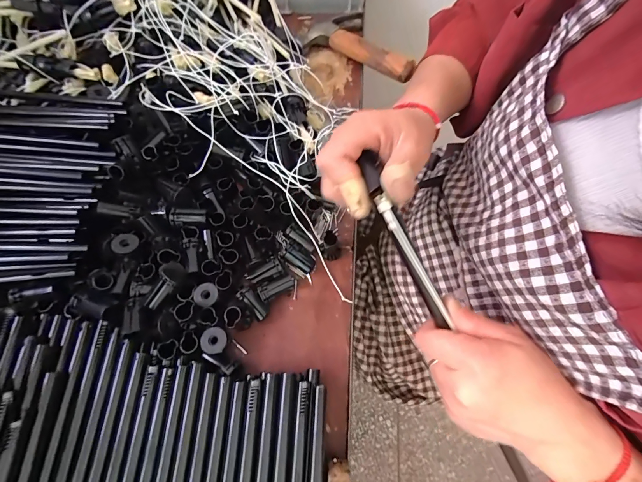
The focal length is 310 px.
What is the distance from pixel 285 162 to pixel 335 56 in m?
0.23

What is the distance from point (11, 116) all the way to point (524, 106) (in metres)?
0.48

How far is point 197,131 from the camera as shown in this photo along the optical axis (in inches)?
13.25

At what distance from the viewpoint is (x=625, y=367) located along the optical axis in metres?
0.17

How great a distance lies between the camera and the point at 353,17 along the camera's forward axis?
45.8 cm

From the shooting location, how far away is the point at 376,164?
21.0 cm

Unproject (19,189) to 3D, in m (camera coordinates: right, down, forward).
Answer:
(-0.289, -0.049, 0.296)

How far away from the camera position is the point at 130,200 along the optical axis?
1.020 feet

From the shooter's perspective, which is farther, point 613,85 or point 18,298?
point 18,298

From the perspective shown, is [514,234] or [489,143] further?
[489,143]

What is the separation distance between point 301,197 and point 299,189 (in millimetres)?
15

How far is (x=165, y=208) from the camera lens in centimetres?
30.7

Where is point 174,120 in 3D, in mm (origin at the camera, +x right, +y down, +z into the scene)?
(-163, -133, 344)

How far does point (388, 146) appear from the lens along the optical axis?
8.13 inches

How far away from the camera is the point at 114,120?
0.32 m

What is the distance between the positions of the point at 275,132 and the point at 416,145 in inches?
7.38

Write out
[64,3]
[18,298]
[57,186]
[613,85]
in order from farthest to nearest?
1. [64,3]
2. [57,186]
3. [18,298]
4. [613,85]

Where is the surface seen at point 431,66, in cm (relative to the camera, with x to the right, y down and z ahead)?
(10.2, -16.0, 28.5)

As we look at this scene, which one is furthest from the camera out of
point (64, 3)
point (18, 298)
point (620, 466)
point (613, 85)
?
point (64, 3)

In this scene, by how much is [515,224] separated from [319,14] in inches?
17.79

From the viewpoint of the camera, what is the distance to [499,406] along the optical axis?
0.20m

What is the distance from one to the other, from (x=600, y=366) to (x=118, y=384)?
34.5cm
